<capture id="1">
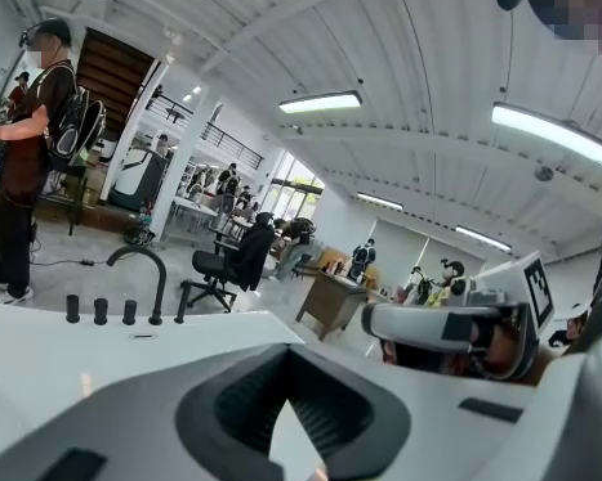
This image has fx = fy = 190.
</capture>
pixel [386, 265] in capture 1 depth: 15.7 ft
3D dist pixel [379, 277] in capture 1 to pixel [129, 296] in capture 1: 16.5 ft
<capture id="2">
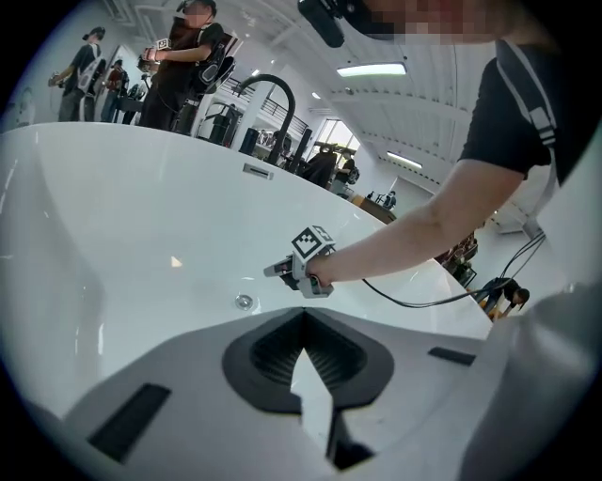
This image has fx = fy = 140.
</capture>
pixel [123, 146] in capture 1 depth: 6.5 ft
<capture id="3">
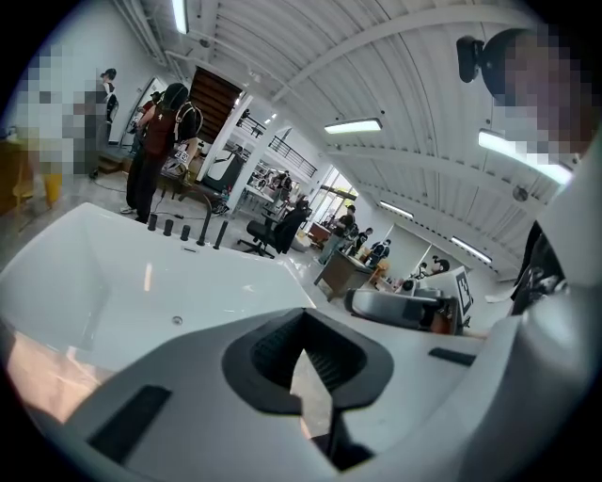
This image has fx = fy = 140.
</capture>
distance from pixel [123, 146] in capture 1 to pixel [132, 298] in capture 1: 7.4 ft
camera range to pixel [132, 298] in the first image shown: 4.1 ft
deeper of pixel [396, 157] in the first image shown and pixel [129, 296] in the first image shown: pixel [396, 157] in the first image shown
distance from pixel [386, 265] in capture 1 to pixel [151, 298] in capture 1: 16.0 ft
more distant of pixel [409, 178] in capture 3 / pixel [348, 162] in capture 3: pixel [348, 162] in capture 3
